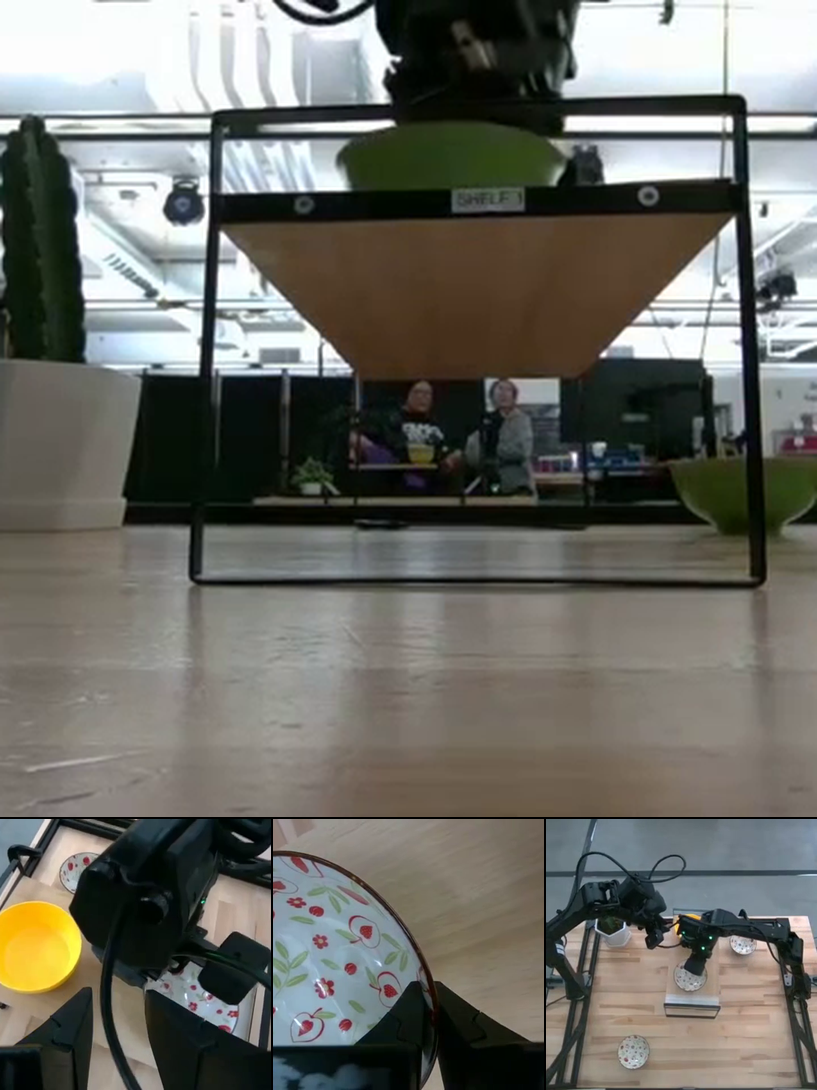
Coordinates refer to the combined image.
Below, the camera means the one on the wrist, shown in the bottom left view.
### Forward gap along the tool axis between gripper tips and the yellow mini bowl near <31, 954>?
24.0 centimeters.

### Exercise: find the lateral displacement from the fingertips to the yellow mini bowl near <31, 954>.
11.1 centimeters to the left.

